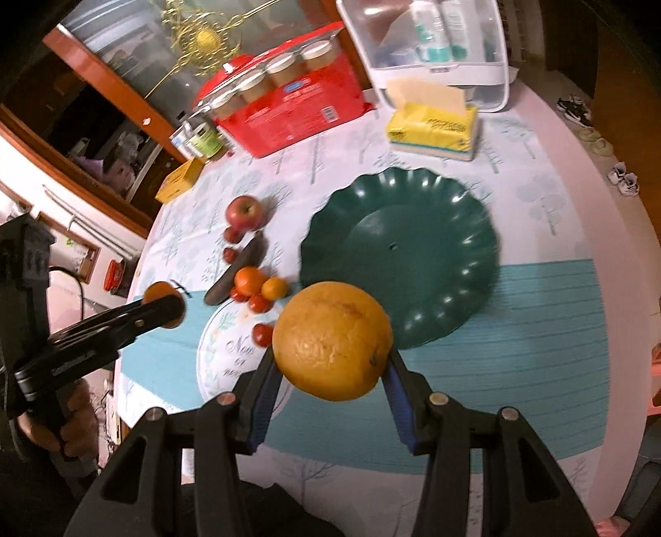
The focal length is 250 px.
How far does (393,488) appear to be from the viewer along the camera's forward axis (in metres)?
0.200

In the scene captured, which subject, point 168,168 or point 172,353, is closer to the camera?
point 172,353

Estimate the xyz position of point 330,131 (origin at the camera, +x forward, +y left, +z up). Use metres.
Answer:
(0.456, 0.001, 0.317)

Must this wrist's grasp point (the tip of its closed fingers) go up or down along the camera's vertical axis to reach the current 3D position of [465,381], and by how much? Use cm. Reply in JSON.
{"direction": "down", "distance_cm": 6.2}

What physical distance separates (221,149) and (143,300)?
63.5 cm

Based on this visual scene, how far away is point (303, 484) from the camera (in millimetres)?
236

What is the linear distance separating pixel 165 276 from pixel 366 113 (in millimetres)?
589

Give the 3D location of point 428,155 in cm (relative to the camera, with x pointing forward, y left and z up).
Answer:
(33.6, -15.1, 20.1)

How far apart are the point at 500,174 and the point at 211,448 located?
1.325ft

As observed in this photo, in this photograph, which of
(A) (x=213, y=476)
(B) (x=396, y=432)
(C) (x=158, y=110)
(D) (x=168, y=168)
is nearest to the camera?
(A) (x=213, y=476)

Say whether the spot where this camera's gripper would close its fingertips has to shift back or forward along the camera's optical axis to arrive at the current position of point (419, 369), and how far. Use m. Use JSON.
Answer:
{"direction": "forward", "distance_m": 0.112}

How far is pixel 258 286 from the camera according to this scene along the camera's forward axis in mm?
340

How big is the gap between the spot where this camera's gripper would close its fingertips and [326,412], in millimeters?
174

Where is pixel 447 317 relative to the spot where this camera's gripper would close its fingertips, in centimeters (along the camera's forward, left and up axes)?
(10.3, -11.4, 0.3)

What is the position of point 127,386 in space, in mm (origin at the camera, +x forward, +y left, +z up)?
(458, 531, -267)

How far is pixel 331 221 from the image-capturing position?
0.341m

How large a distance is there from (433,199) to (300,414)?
1.030 ft

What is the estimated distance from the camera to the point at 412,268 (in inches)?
10.94

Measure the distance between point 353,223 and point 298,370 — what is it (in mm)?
275

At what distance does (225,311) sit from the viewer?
384 mm

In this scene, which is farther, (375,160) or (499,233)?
(375,160)

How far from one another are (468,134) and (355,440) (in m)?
0.411

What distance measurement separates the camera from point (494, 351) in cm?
21.5

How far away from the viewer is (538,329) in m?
0.199

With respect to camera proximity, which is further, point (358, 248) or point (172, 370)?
point (172, 370)

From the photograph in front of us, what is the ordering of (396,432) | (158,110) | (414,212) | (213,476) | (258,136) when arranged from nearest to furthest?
1. (213,476)
2. (396,432)
3. (414,212)
4. (258,136)
5. (158,110)

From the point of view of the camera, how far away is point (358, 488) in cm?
21.3
